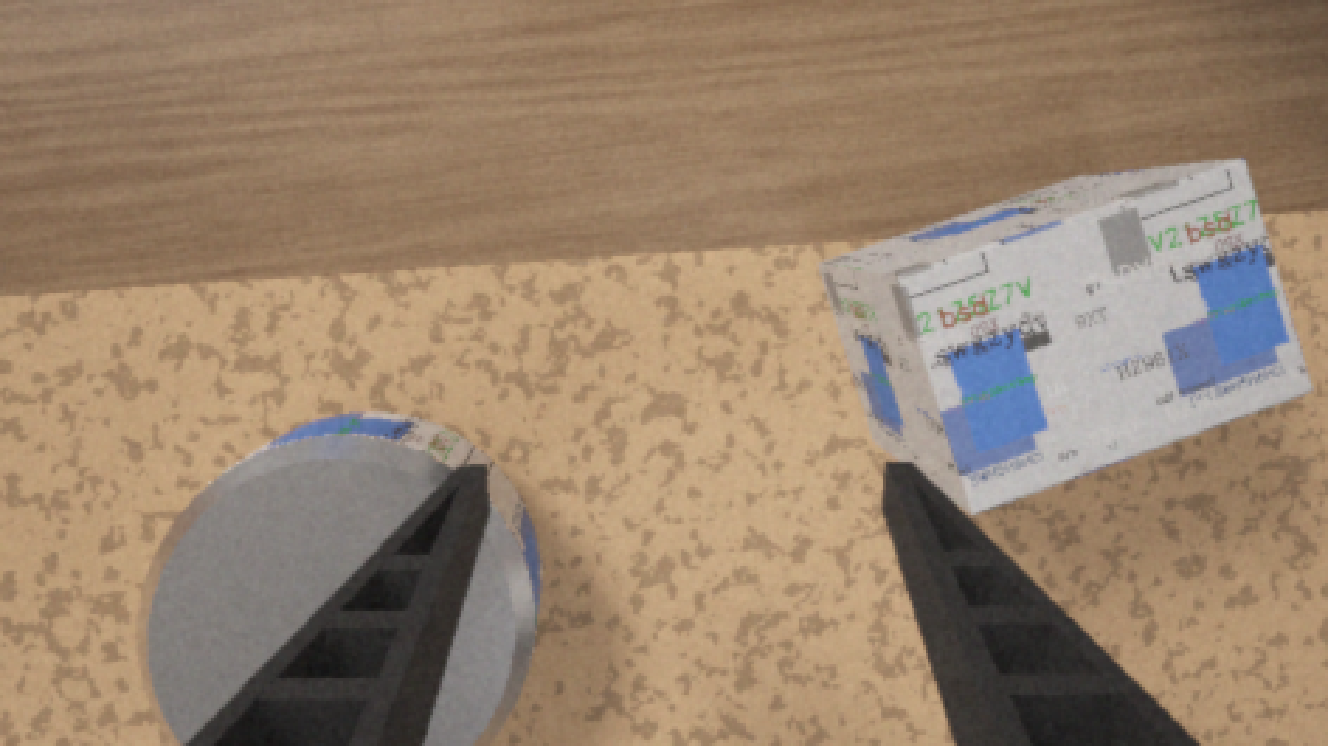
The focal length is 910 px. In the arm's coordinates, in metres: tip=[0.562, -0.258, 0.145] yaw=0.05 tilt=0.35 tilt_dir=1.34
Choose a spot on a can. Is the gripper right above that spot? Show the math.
Can: pixel (305, 547)
Spot straight below the gripper: (653, 399)
Gap right in the picture ≈ -0.077 m
Gap up in the picture ≈ -0.023 m
Picture right, in the arm's axes = (cos(yaw), sin(yaw)) = (cos(0.05), sin(0.05)) = (0.999, 0.050)
Picture up, in the arm's axes = (-sin(yaw), cos(yaw)) = (-0.050, 0.999)
Move = gap right × picture right + gap up × picture up = -0.077 × (0.999, 0.050) + (-0.023) × (-0.050, 0.999) = (-0.076, -0.027) m
New position = tip + move = (0.562, -0.258) + (-0.076, -0.027) = (0.486, -0.285) m
Distance to move = √((-0.076)² + (-0.027)²) = 0.081 m
Lined up (within 0.02 m)? 0.081 ≥ 0.02, so no
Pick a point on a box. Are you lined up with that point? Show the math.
Box: pixel (1067, 327)
Spot straight below the gripper: (653, 399)
Gap right in the picture ≈ 0.077 m
Gap up in the picture ≈ 0.024 m
Picture right, in the arm's axes = (cos(yaw), sin(yaw)) = (cos(0.05), sin(0.05)) = (0.999, 0.050)
Picture up, in the arm's axes = (-sin(yaw), cos(yaw)) = (-0.050, 0.999)
Move = gap right × picture right + gap up × picture up = 0.077 × (0.999, 0.050) + 0.024 × (-0.050, 0.999) = (0.076, 0.028) m
New position = tip + move = (0.562, -0.258) + (0.076, 0.028) = (0.638, -0.230) m
Distance to move = √(0.076² + 0.028²) = 0.081 m
Lined up (within 0.02 m)? 0.081 ≥ 0.02, so no
